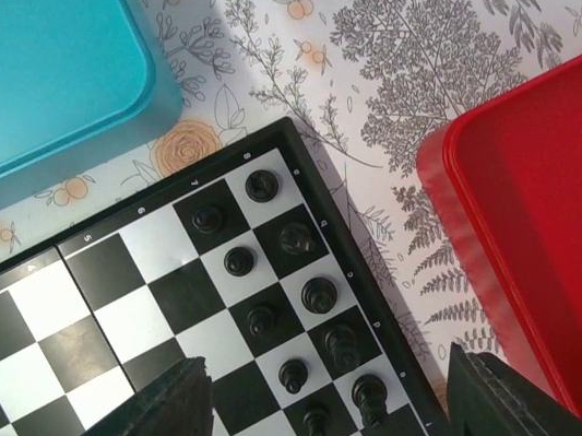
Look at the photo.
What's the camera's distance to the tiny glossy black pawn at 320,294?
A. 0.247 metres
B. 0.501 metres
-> A. 0.247 metres
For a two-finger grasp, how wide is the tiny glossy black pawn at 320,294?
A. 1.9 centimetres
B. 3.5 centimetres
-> A. 1.9 centimetres
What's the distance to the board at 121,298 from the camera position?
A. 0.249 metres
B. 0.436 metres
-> A. 0.249 metres
